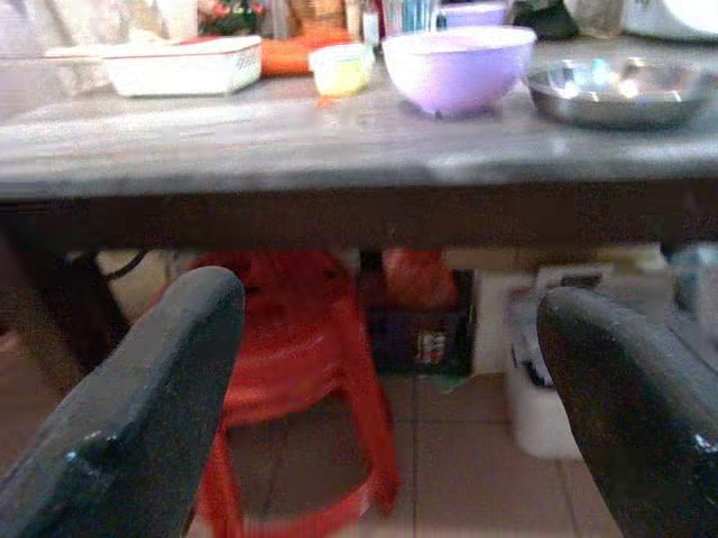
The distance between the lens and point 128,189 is 36 cm.
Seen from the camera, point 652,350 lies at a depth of 7 cm.
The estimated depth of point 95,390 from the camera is 6 cm.
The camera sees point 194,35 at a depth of 79 cm.
